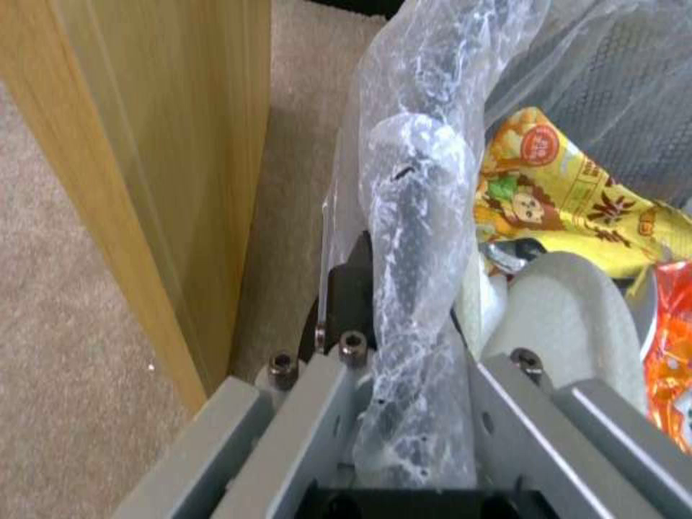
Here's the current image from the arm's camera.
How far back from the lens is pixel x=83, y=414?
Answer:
About 33.6 centimeters.
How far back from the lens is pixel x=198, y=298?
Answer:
About 23.2 centimeters.
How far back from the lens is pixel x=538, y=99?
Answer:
About 18.0 centimeters.
